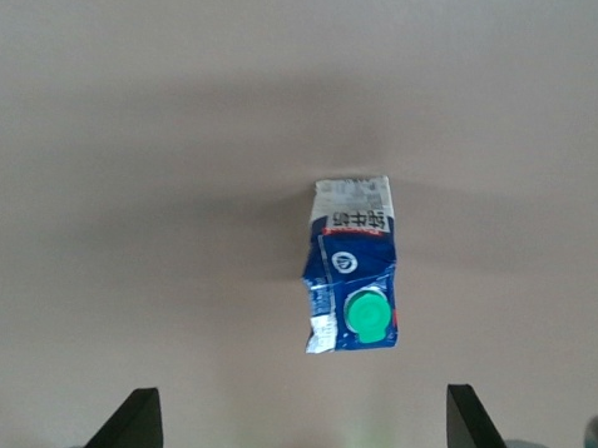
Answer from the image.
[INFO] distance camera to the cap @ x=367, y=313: 33.5 centimeters
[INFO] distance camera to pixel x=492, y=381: 58.5 centimeters
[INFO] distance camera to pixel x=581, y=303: 53.1 centimeters
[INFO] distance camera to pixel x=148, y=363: 62.8 centimeters
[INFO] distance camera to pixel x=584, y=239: 50.1 centimeters
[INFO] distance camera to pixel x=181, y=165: 52.0 centimeters
